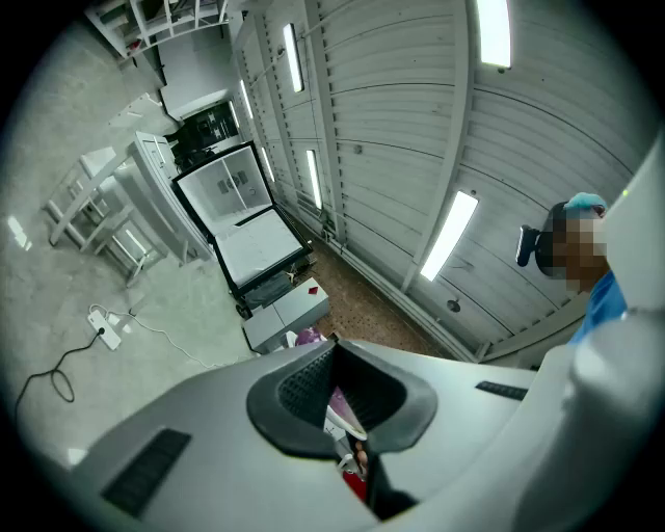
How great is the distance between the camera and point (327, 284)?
3.40 metres

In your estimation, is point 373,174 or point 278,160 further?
point 278,160

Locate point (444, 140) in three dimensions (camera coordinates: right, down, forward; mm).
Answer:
(1086, -1212, 1106)

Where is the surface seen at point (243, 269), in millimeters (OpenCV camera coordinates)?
(-432, 26, 701)

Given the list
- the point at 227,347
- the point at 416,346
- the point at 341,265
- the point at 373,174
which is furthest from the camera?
the point at 341,265

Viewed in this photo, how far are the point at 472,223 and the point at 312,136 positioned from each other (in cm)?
309.3

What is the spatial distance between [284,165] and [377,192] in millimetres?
3246

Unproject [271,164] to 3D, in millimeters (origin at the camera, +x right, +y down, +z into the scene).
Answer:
(-2034, -3313, 4511)

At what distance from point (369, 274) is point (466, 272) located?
1.76m

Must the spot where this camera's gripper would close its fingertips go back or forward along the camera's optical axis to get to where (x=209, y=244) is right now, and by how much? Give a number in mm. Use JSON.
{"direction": "forward", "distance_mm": 685}

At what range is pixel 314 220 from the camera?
4227 millimetres

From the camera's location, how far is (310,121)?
7.680 feet

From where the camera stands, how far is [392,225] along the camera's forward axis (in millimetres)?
2425

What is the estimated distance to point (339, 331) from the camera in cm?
276.7

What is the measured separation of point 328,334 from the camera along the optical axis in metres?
2.76

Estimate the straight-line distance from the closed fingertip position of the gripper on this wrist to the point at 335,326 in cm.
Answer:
294.6

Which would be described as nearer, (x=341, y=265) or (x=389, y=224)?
(x=389, y=224)

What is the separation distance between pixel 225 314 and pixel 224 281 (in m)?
1.09

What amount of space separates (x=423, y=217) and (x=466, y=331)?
2.03 metres

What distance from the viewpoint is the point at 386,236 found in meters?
2.68

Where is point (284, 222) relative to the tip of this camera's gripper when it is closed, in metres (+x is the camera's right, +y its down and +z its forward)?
(-0.288, -0.292, 0.753)

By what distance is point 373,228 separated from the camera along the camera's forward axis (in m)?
2.83

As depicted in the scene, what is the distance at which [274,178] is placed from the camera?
4.73 metres

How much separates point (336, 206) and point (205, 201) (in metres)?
2.65

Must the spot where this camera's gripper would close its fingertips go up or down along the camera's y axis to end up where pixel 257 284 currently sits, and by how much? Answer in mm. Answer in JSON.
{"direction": "down", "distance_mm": 43}

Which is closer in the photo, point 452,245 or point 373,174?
point 452,245

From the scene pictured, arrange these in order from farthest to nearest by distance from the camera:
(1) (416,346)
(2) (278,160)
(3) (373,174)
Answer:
(2) (278,160) > (1) (416,346) > (3) (373,174)
